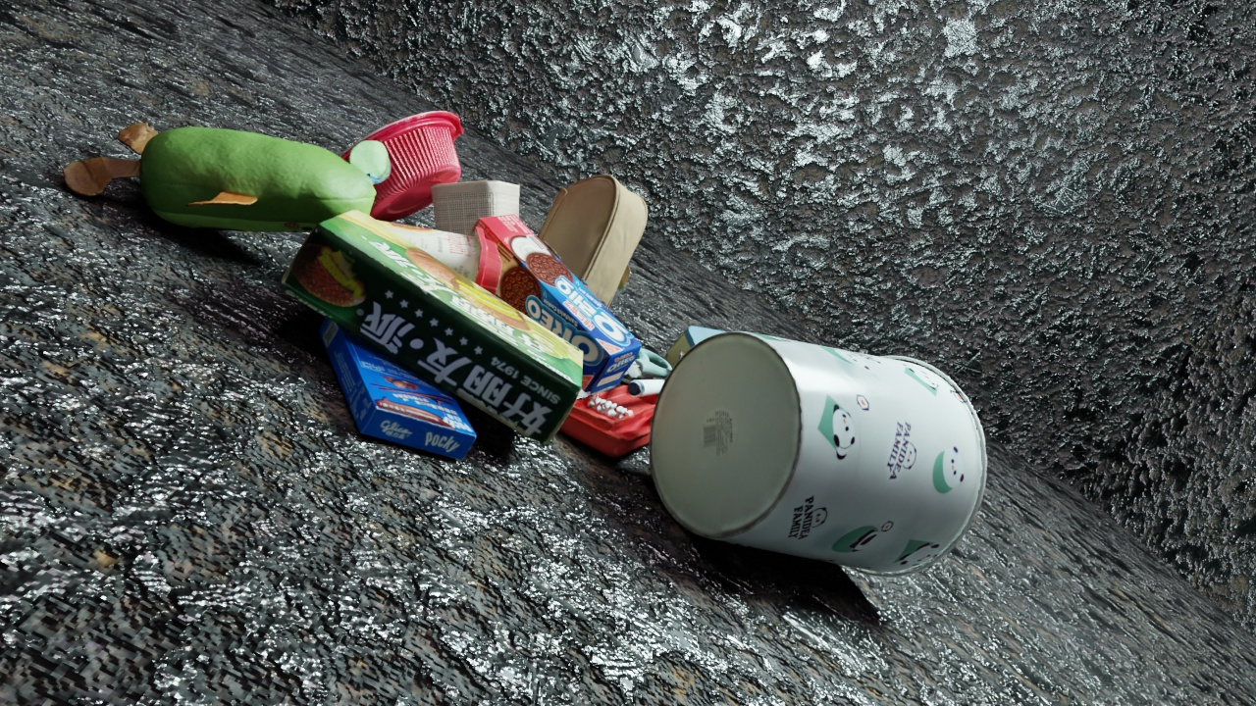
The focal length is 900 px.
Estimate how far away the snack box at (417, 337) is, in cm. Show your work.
Edges: (304, 241), (569, 413)
Real size ≈ 26.0 cm
Apparent size = √((569 − 304)² + (413 − 241)²) = 316 px
Depth = focal length × real size ÷ apparent size = 900 × 26.0 ÷ 316 = 74.1 cm
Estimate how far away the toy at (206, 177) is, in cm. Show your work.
Edges: (63, 169), (375, 192)
Real size ≈ 27.4 cm
Apparent size = √((375 − 63)² + (192 − 169)²) = 313 px
Depth = focal length × real size ÷ apparent size = 900 × 27.4 ÷ 313 = 78.8 cm
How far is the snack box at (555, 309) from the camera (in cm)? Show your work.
Edges: (480, 219), (620, 382)
Real size ≈ 21.6 cm
Apparent size = √((620 − 480)² + (382 − 219)²) = 215 px
Depth = focal length × real size ÷ apparent size = 900 × 21.6 ÷ 215 = 90.4 cm
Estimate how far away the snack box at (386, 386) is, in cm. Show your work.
Edges: (320, 334), (476, 434)
Real size ≈ 14.4 cm
Apparent size = √((476 − 320)² + (434 − 334)²) = 185 px
Depth = focal length × real size ÷ apparent size = 900 × 14.4 ÷ 185 = 70.1 cm
